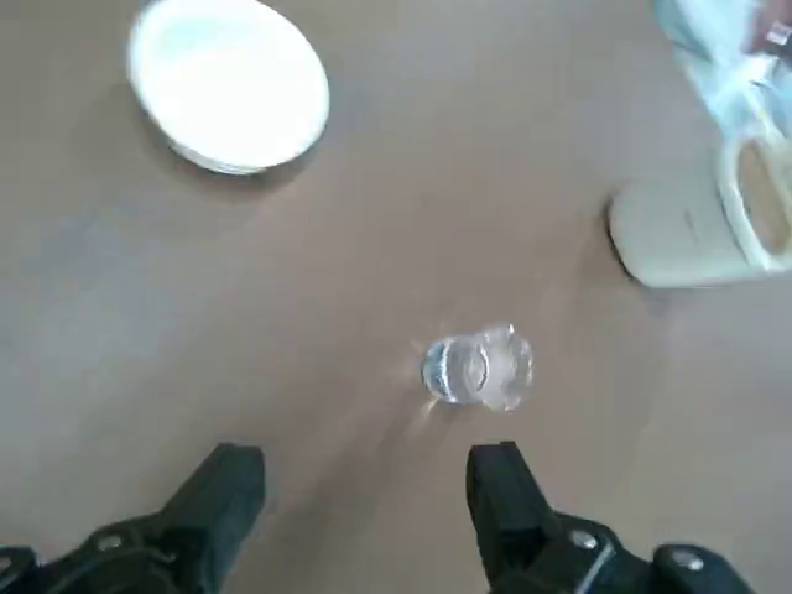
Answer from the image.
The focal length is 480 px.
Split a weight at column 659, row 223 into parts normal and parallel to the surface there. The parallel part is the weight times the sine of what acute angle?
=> 84 degrees.
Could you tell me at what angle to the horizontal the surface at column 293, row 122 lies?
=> 42 degrees.
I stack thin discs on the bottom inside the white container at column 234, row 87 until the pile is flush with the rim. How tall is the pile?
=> 39 mm.
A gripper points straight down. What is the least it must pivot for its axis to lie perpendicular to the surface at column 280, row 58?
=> 67 degrees.
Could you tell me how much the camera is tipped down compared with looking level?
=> 61 degrees.
